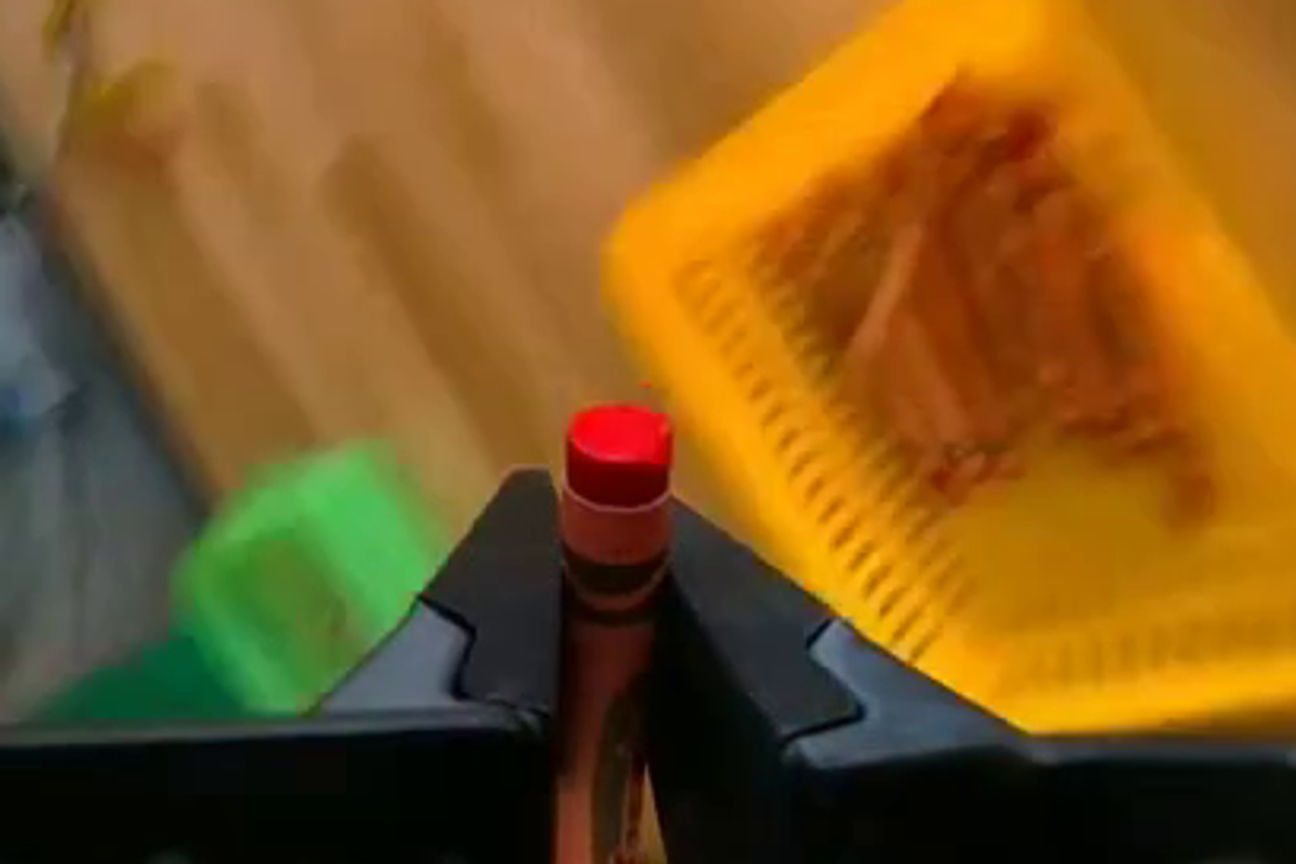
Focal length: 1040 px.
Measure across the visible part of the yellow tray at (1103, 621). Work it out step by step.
Real span ~ 15.2 cm
Edge pixels: (794, 90), (1212, 716)
Span in the image = sqrt((1212 - 794)**2 + (716 - 90)**2) = 753 px
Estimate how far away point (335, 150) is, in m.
0.391
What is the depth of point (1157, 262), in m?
0.212
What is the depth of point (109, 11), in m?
0.449
